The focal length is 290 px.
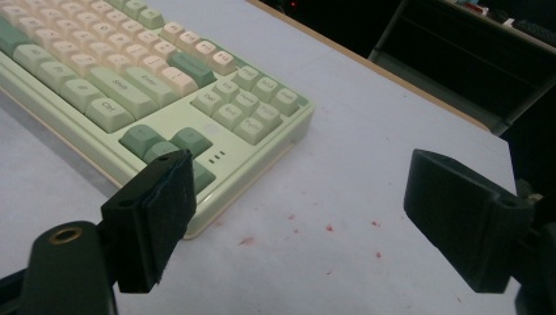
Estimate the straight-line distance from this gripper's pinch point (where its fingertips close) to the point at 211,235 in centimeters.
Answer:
8.0

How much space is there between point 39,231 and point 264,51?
300mm

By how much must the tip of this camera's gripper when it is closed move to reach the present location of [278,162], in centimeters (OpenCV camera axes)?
(-0.8, -0.3, 11.4)

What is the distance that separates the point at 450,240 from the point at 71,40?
0.263 meters

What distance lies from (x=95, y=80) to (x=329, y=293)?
19.7 centimetres

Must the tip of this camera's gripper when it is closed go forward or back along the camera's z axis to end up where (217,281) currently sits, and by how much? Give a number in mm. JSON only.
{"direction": "forward", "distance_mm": 35}

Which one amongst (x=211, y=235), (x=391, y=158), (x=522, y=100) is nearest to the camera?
(x=211, y=235)

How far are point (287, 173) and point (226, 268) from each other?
89 millimetres

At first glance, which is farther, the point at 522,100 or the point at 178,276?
the point at 522,100

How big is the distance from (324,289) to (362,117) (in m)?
0.211

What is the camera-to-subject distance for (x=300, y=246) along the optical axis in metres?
0.178

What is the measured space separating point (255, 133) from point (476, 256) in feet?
0.468

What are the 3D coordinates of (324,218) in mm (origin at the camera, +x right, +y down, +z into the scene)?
(33, 43, 200)

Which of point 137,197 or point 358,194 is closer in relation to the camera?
point 137,197

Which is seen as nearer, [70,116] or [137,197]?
[137,197]

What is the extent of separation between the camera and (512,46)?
128.3 centimetres

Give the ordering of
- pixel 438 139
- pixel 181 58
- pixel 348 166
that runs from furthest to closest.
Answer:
pixel 438 139
pixel 348 166
pixel 181 58

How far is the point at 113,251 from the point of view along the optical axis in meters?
0.065

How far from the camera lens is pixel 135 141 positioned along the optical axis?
159 mm

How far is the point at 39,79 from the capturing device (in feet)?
0.586

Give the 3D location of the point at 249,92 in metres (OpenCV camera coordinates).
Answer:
(-0.021, -0.049, 0.215)

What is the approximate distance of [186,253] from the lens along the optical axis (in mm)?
152

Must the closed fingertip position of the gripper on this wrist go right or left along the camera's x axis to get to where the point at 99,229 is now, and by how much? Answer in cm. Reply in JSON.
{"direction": "left", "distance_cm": 5.1}

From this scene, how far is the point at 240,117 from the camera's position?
0.200m

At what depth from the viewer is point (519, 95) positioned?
4.432ft

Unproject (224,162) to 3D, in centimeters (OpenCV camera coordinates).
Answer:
(-3.2, 0.3, 17.4)

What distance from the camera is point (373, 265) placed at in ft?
0.605
